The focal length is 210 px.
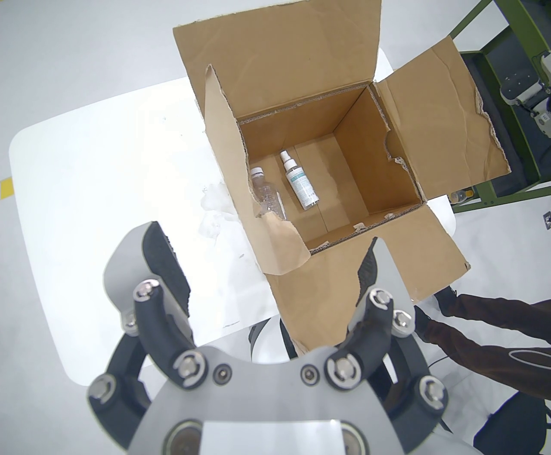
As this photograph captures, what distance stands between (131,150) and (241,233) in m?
0.306

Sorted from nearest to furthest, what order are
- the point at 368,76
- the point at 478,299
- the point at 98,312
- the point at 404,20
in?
the point at 368,76 → the point at 98,312 → the point at 478,299 → the point at 404,20

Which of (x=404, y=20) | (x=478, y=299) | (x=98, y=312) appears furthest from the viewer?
(x=404, y=20)

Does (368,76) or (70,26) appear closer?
(368,76)

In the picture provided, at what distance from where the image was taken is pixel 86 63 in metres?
1.017

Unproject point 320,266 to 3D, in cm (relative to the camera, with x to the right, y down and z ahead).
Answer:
(7.6, 5.4, 29.8)

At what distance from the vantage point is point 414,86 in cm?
31.3

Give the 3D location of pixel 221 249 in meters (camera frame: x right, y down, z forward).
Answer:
(-0.102, 0.045, 0.450)

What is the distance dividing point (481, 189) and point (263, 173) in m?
0.920

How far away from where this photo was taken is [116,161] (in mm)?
438

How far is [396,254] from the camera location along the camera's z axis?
0.303 m

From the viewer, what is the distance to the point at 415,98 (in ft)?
1.037

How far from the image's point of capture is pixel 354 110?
15.74 inches

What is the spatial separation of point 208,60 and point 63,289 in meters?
0.511

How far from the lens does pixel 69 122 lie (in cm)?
43.1

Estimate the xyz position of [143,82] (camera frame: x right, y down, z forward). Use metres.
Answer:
(-0.675, -0.793, 1.056)

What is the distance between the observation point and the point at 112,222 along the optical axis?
42.6 centimetres

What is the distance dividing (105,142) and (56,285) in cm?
32.3

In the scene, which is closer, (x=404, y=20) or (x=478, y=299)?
(x=478, y=299)

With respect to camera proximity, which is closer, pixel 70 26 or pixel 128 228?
pixel 128 228

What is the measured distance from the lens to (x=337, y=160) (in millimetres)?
490

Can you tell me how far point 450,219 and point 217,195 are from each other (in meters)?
0.607

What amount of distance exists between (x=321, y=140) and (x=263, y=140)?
0.560ft
